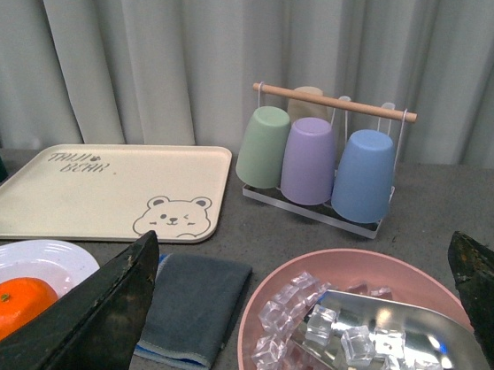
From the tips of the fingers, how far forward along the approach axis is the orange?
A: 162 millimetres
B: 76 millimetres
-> A
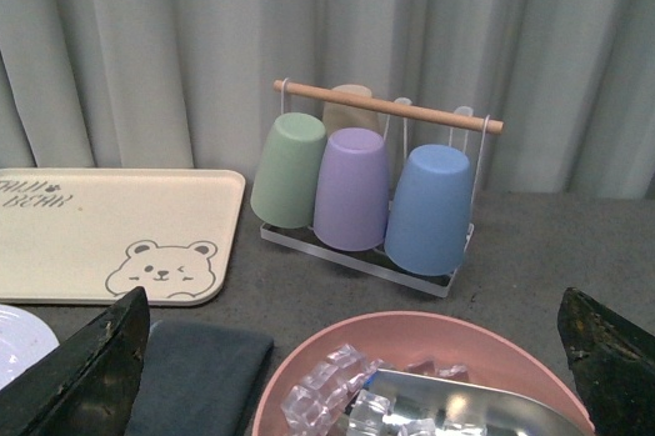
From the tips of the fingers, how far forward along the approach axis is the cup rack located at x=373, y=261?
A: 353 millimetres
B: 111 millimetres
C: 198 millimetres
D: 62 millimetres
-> A
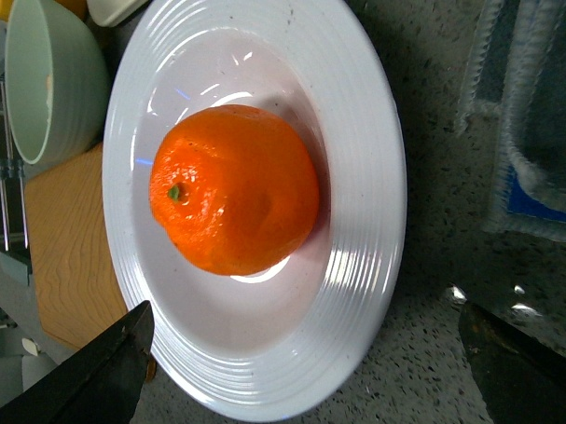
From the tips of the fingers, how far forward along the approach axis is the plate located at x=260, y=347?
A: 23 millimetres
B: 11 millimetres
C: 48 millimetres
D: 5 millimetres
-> C
